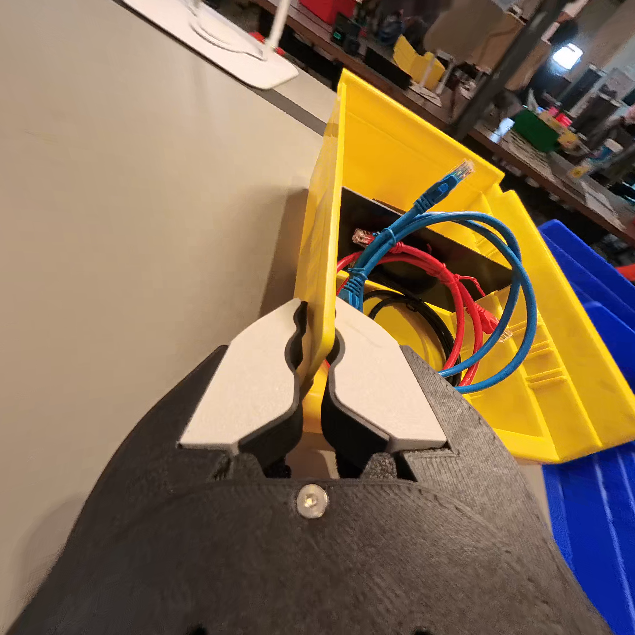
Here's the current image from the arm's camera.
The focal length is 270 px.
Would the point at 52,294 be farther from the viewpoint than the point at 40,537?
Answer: yes
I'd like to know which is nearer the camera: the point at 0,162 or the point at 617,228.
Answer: the point at 0,162
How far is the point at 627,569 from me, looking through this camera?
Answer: 30.6 cm
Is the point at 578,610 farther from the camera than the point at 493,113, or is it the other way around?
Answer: the point at 493,113
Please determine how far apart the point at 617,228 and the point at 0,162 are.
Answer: 219.9 cm
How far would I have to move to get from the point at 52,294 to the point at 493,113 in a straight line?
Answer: 208.4 cm
